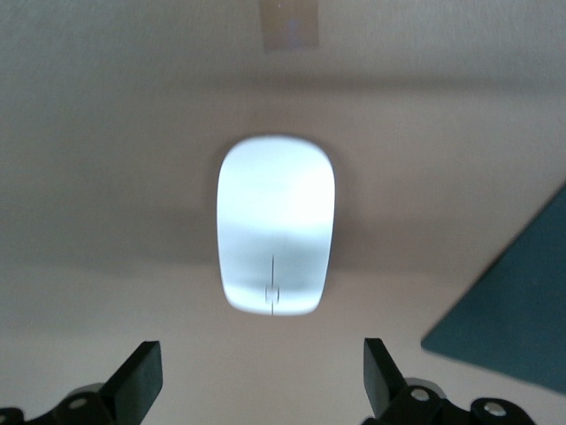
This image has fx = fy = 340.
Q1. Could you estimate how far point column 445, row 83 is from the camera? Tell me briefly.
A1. From where the picture was taken, point column 445, row 83 is about 15.4 centimeters away.

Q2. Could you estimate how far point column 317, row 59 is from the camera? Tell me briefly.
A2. From where the picture was taken, point column 317, row 59 is about 15.1 centimeters away.

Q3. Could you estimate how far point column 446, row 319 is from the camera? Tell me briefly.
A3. From where the picture was taken, point column 446, row 319 is about 23.1 centimeters away.

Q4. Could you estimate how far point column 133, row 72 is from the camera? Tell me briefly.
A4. From where the picture was taken, point column 133, row 72 is about 15.6 centimeters away.

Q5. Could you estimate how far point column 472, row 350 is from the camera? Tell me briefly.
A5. From where the picture was taken, point column 472, row 350 is about 24.6 centimeters away.

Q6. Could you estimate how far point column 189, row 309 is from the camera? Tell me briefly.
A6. From where the picture was taken, point column 189, row 309 is about 23.4 centimeters away.

